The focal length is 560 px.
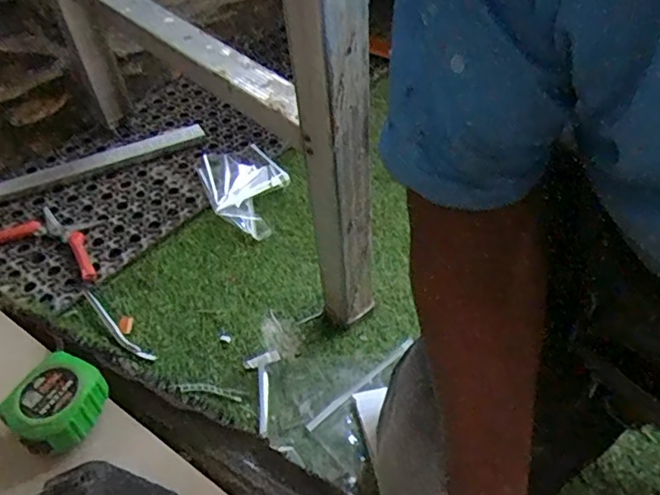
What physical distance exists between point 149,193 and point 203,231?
4.85 inches

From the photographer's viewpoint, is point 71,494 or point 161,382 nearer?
point 71,494

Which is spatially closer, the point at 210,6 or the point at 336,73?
the point at 336,73

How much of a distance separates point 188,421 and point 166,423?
0.88 inches

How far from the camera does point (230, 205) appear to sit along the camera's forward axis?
33.41 inches

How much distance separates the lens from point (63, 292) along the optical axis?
2.334 feet

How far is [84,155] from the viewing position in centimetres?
92.1

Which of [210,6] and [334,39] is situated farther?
[210,6]

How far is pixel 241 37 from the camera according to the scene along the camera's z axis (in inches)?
54.06

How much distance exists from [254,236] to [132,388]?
326 millimetres

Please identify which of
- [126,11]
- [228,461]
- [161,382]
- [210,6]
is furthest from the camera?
[210,6]

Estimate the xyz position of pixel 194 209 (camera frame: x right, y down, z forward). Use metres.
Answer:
(-0.207, -0.059, 0.854)

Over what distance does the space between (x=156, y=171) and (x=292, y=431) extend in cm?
51.1

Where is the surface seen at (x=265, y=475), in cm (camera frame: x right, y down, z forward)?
(-6.3, 22.2, 54.5)

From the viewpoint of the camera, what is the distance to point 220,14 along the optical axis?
4.568 ft

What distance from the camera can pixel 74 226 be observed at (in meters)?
0.81

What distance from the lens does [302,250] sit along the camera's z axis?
0.83m

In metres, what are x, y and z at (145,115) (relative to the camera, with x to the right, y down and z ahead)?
(-0.365, -0.262, 1.101)

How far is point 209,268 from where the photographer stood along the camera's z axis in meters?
0.80

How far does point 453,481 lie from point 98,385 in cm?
32.3

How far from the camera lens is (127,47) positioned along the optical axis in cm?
120.0

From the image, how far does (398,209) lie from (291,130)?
0.26 metres

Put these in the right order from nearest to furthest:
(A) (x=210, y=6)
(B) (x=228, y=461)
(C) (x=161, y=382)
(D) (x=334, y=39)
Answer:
(D) (x=334, y=39) → (B) (x=228, y=461) → (C) (x=161, y=382) → (A) (x=210, y=6)
